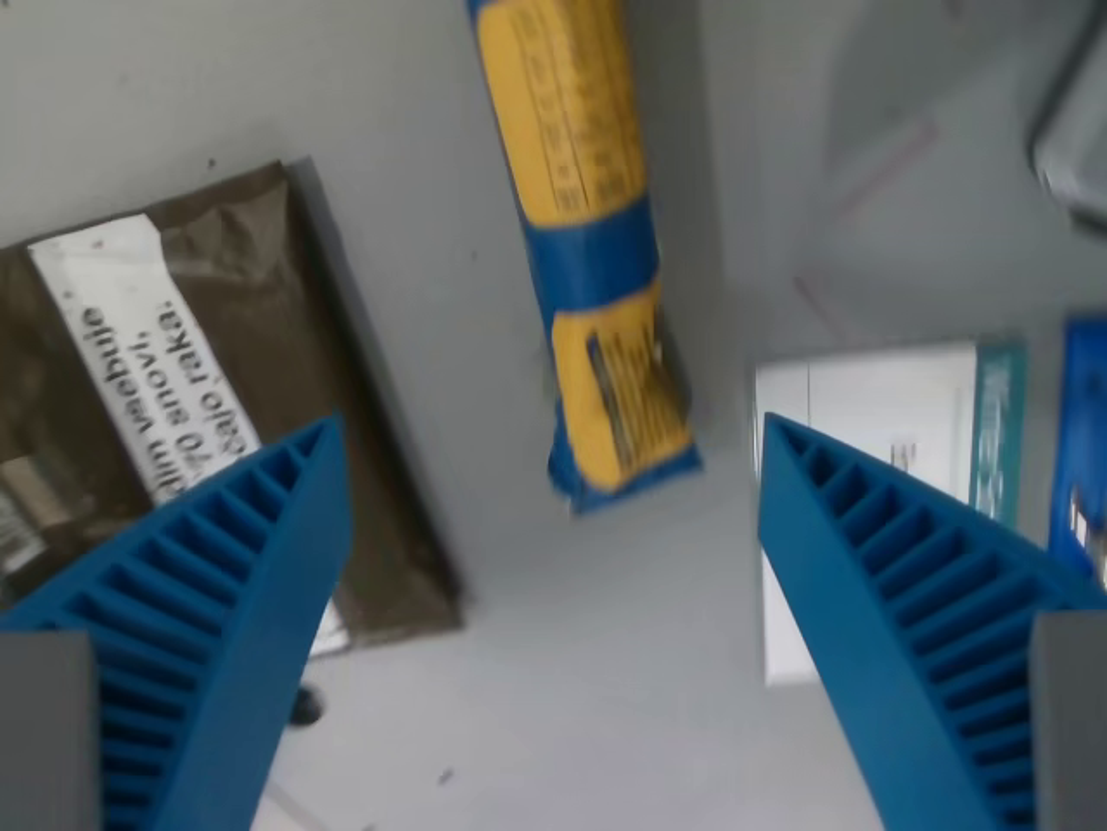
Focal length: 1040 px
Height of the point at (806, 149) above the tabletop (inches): 0
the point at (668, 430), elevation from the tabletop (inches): 1
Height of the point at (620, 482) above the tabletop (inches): 1
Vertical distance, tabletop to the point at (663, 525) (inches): 0
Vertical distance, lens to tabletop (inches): 11
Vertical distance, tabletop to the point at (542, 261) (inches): 1
